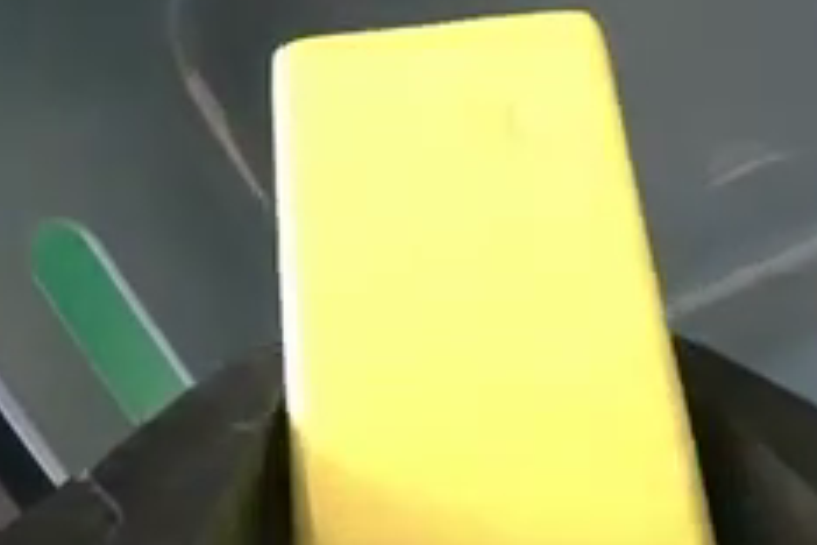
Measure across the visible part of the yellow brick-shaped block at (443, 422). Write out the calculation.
Actual size ≈ 3.0 cm
Edges: (291, 435), (684, 403)
Size in the image = √((684 − 291)² + (435 − 403)²) = 394 px
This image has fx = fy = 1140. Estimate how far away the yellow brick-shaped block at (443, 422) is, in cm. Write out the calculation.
Distance = focal length × actual size ÷ size in the image = 1140 × 3.0 ÷ 394 = 8.7 cm
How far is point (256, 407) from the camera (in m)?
0.088
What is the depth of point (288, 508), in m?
0.093
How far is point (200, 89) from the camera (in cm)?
18.0
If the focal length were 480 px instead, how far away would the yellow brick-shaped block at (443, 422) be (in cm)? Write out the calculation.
Distance = focal length × actual size ÷ size in the image = 480 × 3.0 ÷ 394 = 3.7 cm
